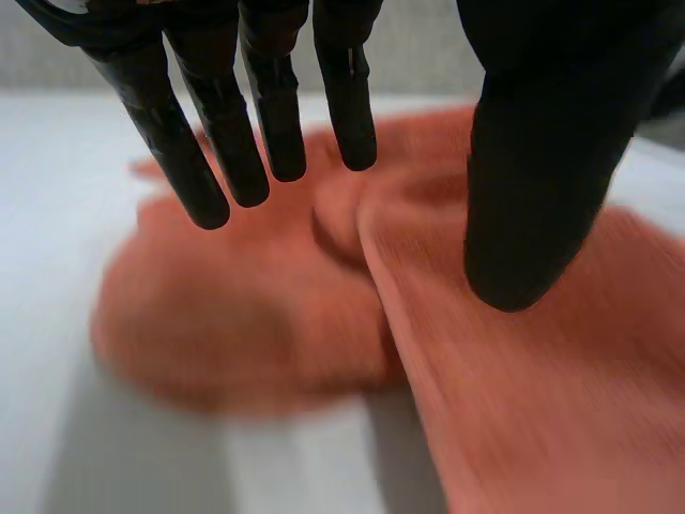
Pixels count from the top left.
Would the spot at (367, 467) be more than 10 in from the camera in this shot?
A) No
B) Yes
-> A)
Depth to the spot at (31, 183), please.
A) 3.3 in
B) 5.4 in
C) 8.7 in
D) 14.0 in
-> D)
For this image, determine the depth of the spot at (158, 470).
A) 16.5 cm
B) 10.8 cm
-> A)
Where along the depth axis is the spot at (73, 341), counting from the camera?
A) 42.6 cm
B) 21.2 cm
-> B)
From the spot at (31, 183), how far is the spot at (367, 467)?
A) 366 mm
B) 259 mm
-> A)
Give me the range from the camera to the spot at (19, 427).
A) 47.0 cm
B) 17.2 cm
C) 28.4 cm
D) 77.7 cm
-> B)
